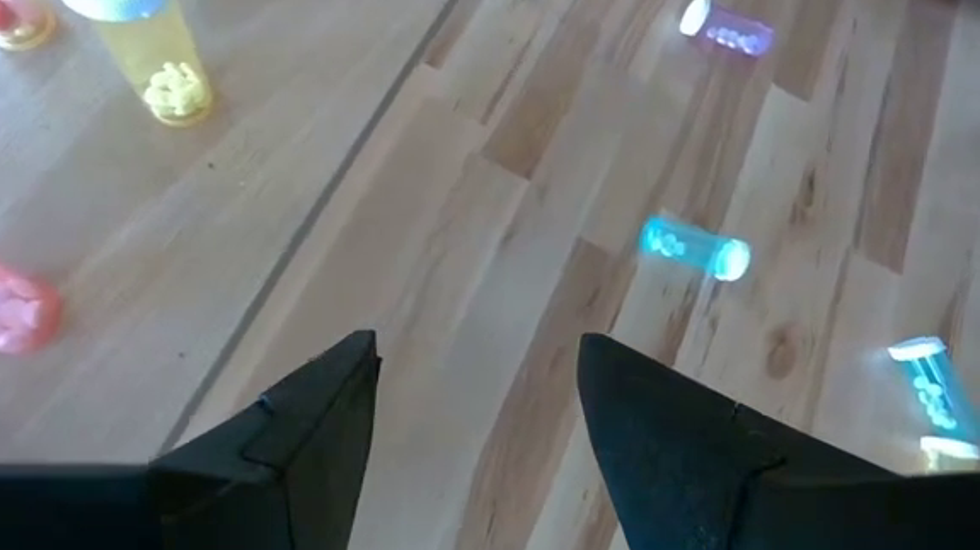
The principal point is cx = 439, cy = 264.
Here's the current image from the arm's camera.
<question>vector from the fingertips to the pink bottle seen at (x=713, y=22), camera axes (x forward, y right, z up), in mm?</question>
<answer>(304, 198, 201)</answer>
